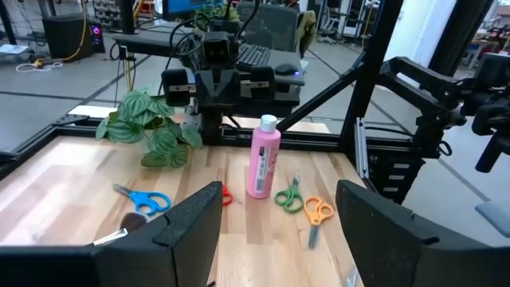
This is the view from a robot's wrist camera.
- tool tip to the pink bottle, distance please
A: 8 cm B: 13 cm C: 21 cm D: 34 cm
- D
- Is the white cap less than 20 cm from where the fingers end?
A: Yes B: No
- B
